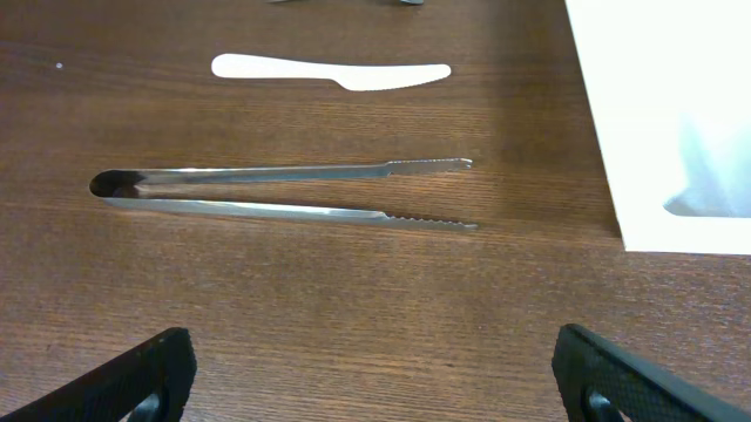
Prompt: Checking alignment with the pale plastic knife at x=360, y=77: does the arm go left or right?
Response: left

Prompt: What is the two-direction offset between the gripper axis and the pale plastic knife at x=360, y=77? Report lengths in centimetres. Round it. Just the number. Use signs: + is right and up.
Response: (-1, 4)

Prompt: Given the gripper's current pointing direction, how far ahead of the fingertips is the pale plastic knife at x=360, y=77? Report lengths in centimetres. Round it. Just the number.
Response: 21

